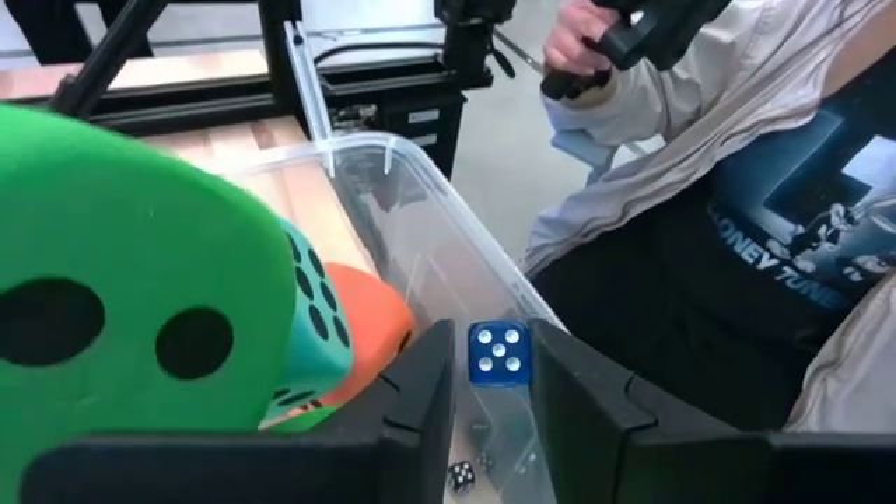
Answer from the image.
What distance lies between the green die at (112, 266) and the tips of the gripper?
8.3 centimetres

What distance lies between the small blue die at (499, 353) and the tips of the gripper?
0.6 centimetres

